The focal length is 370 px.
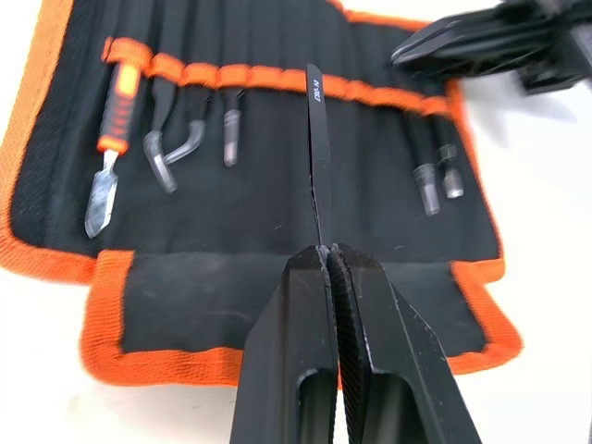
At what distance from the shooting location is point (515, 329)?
0.443ft

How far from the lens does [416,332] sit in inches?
2.58

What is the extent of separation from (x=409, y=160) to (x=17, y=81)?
176mm

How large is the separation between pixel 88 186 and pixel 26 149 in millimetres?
26

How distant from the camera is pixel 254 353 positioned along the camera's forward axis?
6.4 centimetres

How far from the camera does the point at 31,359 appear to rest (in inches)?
4.53

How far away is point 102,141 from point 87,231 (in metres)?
0.038

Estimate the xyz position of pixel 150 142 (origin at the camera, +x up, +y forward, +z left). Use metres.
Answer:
(0.032, 0.152, 0.060)

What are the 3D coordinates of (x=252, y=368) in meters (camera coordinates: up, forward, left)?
(-0.025, 0.061, 0.007)

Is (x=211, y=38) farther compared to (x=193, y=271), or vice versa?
(x=211, y=38)

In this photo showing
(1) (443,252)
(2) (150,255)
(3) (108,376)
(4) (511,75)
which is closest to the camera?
(3) (108,376)

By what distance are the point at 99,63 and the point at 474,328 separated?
187 millimetres

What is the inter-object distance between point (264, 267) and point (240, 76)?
9.6 cm

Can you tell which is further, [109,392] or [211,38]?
[211,38]

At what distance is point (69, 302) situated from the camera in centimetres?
12.4

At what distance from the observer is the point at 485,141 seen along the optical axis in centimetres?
20.6

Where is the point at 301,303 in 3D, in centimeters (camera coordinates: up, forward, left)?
(-1.6, 6.9, -0.1)

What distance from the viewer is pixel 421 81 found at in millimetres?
204

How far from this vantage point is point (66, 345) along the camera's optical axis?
0.119 meters

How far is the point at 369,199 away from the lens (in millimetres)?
169

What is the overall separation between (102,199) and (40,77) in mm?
56

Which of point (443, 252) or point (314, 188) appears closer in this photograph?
point (314, 188)

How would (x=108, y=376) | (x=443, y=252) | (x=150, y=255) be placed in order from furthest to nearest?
(x=443, y=252), (x=150, y=255), (x=108, y=376)
